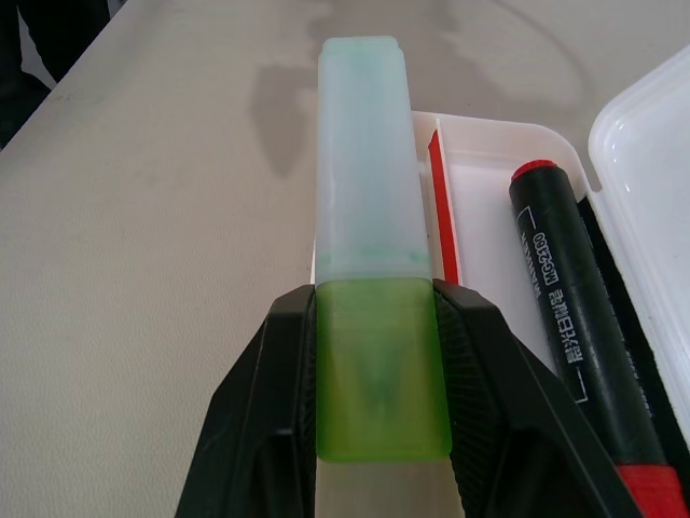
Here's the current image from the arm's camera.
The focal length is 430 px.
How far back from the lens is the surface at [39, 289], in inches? 4.9
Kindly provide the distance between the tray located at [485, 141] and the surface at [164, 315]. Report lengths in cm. 13.0
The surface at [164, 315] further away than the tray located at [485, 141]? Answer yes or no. no
